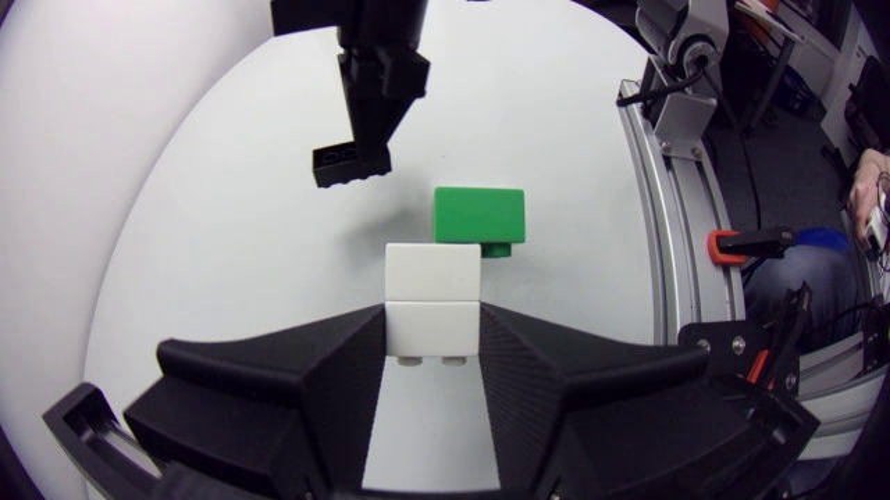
Would `dist(the black brick at 352,164) < dist(the green brick at 479,220)` evaluate to true, with dist measured from the camera? -> No
By the rule that equal-sized things look smaller with distance, which of two equal-sized objects at these positions would seem smallest, the black brick at 352,164 or the green brick at 479,220? -> The black brick
